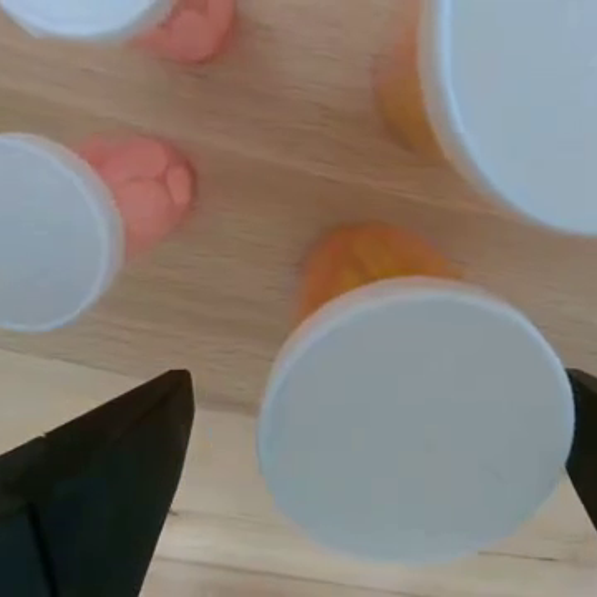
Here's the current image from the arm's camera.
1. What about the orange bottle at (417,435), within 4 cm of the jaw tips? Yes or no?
Yes.
